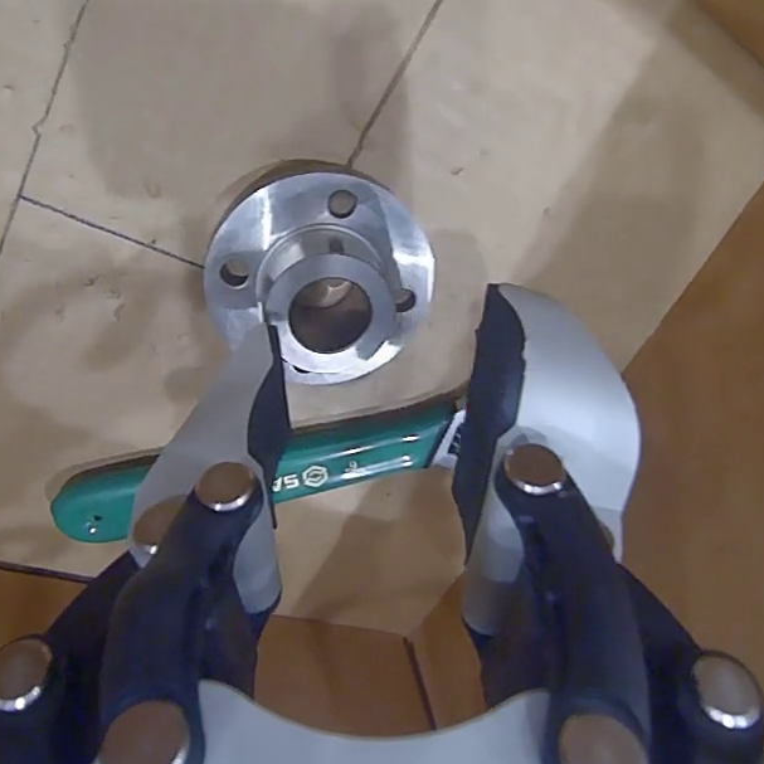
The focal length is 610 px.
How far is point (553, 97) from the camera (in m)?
0.147
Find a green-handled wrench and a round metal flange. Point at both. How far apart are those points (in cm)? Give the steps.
Green-handled wrench: pixel (340, 452), depth ~ 17.3 cm
Round metal flange: pixel (317, 253), depth ~ 13.7 cm
Offset across the image ~ 5.2 cm
Depth offset = 17.3 - 13.7 = 3.6 cm
Distance = sqrt(offset across the image**2 + depth offset**2) = sqrt(5.2**2 + 3.6**2) = 6.3 cm
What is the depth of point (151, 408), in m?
0.164
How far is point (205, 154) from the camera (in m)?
0.137
